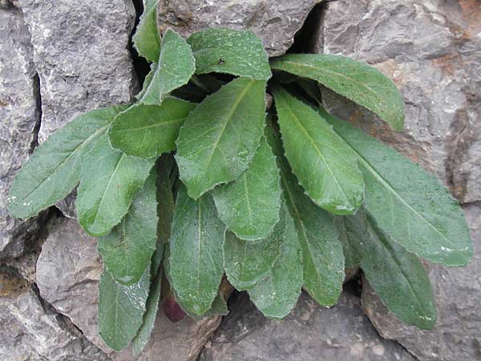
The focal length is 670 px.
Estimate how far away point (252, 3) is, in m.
0.523
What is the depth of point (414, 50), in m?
0.525
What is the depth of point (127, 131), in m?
0.445
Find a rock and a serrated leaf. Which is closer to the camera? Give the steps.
Rock: at (82, 295), depth ≈ 56.5 cm
Serrated leaf: at (313, 237), depth ≈ 50.4 cm
Compare the depths: 50.4 < 56.5
Closer: serrated leaf
